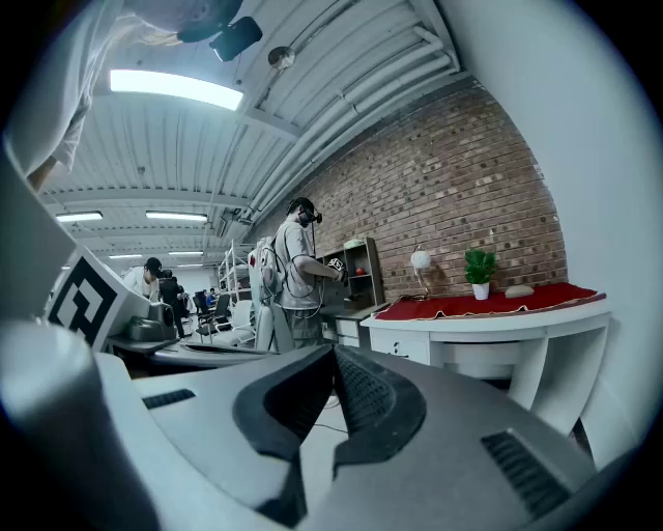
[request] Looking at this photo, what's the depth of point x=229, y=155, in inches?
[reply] ~69.0 inches
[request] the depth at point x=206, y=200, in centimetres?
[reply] ~238.2 centimetres
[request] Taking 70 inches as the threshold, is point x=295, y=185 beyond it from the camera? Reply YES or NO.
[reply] YES
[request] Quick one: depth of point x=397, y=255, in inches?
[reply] ~50.1 inches
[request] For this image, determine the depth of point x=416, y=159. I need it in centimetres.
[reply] ~107.9 centimetres
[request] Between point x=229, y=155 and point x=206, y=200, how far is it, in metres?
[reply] ~1.171 metres
